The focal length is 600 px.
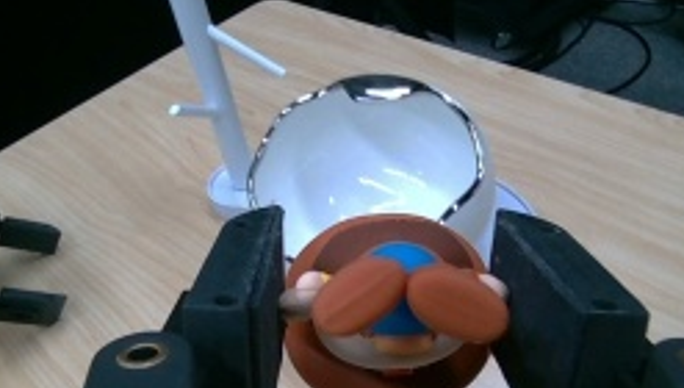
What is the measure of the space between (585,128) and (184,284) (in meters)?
0.32

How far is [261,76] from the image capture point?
0.60 m

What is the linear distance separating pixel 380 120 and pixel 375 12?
1348mm

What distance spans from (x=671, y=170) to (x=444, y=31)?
143.8 centimetres

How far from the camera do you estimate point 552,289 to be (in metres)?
0.08

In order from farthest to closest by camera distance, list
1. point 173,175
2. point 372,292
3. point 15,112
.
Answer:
point 15,112, point 173,175, point 372,292

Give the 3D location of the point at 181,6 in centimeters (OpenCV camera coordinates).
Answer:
(-9.5, -11.0, 36.3)

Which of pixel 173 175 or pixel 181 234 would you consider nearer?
pixel 181 234

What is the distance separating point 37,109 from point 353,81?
102.2 centimetres

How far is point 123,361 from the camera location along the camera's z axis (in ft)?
0.22

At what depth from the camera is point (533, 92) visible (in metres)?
0.51

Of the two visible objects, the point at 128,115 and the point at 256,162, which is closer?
the point at 256,162

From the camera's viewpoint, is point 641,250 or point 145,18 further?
point 145,18

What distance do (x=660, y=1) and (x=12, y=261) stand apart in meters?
1.95

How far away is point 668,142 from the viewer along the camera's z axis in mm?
441

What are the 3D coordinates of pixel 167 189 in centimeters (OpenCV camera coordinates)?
(-14.1, -0.3, 48.9)

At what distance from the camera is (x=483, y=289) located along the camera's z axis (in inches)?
3.60

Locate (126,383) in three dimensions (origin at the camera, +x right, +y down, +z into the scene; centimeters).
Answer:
(-2.3, 2.0, 6.3)

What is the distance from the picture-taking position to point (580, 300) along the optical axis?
0.07 m

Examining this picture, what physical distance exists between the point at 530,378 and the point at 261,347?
39 mm

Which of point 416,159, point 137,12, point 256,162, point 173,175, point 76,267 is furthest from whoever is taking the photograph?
point 137,12

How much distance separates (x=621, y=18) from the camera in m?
1.81

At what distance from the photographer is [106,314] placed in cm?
39.8
